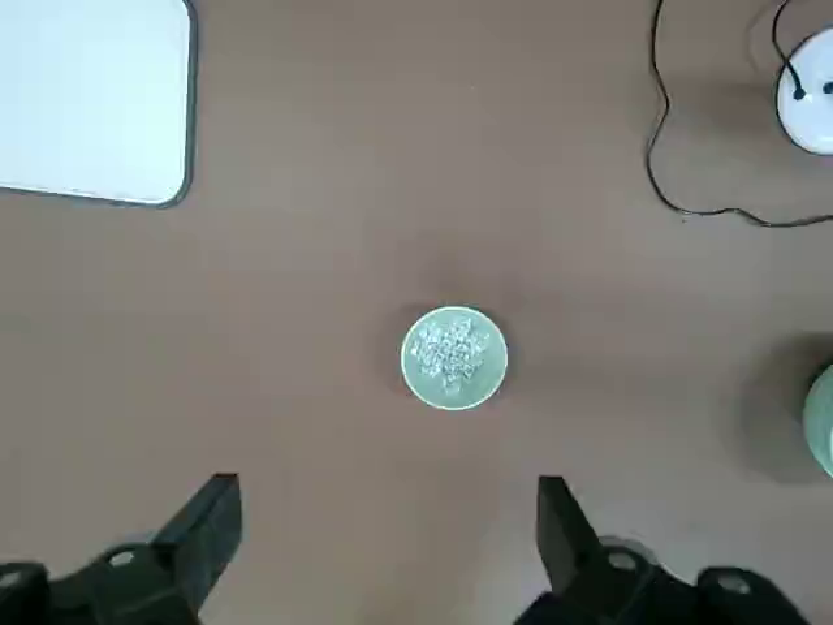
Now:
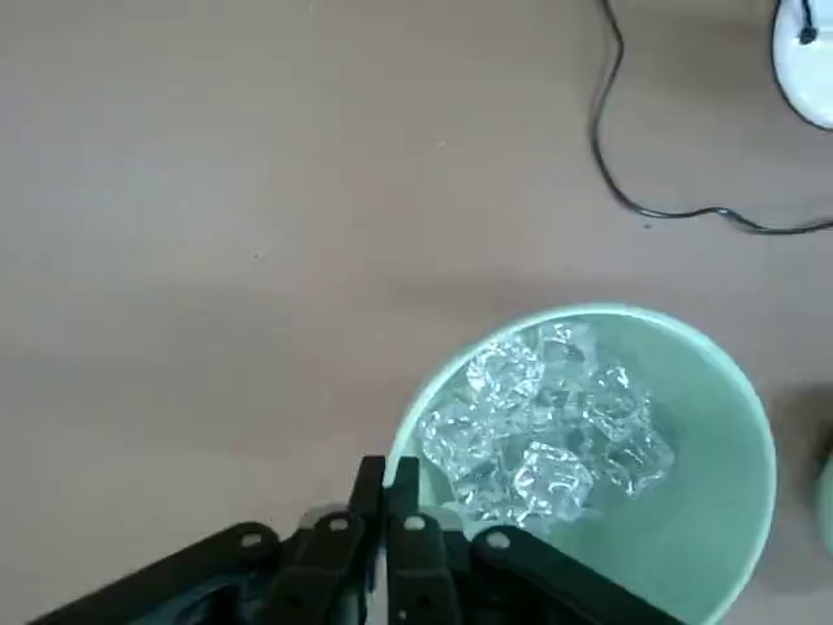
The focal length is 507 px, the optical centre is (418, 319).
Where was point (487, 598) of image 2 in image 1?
on the gripper
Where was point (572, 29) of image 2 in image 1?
[635, 93]
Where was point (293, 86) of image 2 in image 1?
[458, 133]
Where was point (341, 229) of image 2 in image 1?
[482, 220]
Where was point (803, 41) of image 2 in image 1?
[797, 97]
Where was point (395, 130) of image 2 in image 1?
[518, 159]
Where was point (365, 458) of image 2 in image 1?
on the gripper
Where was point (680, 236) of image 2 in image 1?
[706, 228]
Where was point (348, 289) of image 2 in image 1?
[484, 257]
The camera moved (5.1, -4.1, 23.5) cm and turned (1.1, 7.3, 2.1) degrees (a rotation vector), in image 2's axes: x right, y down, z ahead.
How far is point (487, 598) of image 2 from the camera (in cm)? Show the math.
Same point in image 1: it moves with the camera, so can't triangulate
Depth: about 10.1 cm
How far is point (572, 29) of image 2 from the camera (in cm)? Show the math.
Same point in image 1: (635, 93)
Lens distortion: small
Without the rotation = (635, 93) rotated by (-1.1, -7.3, -2.1) degrees = (553, 108)
Shift in y = 108 - 29 = 79 px
Pixels from centre = 108 - 319 = -211 px
Depth = (focal length * move down - pixels from centre * move ahead) / shift = (507 * (-4.1) - (-211) * 23.5) / 79 = (-2078.7 - (-4958.5)) / 79 = 2879.8 / 79 = 36.5 cm
